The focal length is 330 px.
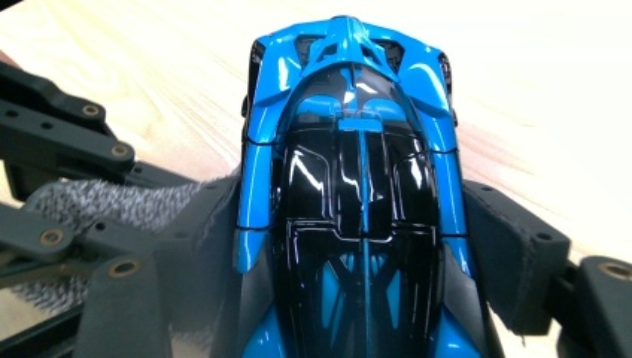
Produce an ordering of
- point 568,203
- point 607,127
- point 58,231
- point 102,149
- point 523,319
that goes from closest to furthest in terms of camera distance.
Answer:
point 523,319 < point 58,231 < point 102,149 < point 568,203 < point 607,127

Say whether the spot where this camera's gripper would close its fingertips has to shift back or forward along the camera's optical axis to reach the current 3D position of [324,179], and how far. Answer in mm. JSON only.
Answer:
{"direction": "back", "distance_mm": 37}

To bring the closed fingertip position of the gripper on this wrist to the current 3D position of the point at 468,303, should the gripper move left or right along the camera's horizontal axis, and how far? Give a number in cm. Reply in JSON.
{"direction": "right", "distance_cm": 2.5}

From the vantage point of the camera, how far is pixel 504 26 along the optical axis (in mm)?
255

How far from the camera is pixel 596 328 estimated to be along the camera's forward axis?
0.051 m

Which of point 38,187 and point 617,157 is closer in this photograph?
point 38,187

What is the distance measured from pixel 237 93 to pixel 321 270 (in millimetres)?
202

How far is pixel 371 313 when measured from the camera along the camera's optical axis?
0.071m

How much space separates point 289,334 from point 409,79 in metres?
0.071

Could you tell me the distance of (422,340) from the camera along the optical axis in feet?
0.236

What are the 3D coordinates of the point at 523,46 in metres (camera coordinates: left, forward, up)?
(-0.156, 0.241, 0.099)

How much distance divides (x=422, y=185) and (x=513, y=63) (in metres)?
0.213

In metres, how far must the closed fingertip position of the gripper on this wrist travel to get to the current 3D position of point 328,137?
0.038

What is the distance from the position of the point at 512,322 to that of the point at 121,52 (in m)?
0.339

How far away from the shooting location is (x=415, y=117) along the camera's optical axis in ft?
0.274

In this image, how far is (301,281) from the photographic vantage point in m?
0.073

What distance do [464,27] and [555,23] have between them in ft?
0.224

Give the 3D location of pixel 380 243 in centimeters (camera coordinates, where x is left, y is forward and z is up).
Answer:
(-1.5, 7.4, -1.5)

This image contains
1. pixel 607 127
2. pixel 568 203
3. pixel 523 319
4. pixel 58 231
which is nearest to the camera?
pixel 523 319

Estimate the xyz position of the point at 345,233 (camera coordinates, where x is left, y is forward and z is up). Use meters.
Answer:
(-0.007, 0.073, -0.012)

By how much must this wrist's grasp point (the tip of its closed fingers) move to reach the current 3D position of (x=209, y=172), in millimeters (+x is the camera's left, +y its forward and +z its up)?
(78, 98, 11)

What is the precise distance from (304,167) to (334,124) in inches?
0.53

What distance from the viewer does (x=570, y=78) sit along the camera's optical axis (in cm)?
22.2

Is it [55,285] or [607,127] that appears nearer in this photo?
[55,285]

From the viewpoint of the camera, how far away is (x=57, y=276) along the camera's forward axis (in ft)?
0.321

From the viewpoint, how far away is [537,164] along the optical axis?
0.190 meters
